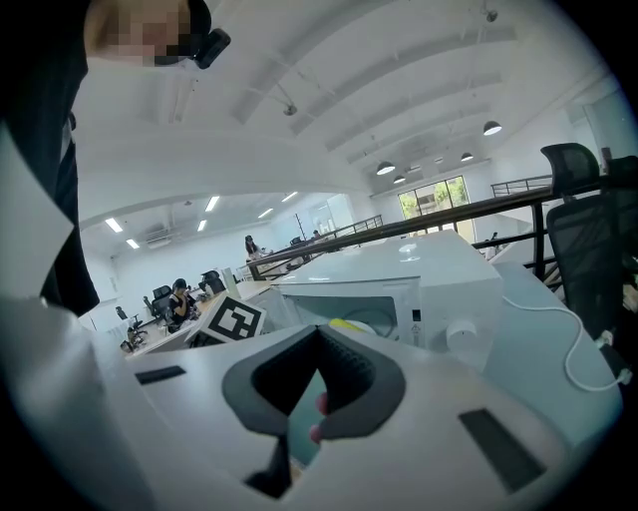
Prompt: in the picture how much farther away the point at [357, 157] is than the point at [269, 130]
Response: Roughly 221 cm

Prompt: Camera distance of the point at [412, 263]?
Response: Roughly 22 cm

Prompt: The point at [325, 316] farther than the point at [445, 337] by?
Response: Roughly 36 cm

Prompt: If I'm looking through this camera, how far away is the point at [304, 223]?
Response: Roughly 545 cm

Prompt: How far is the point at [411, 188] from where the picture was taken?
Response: Roughly 543 cm

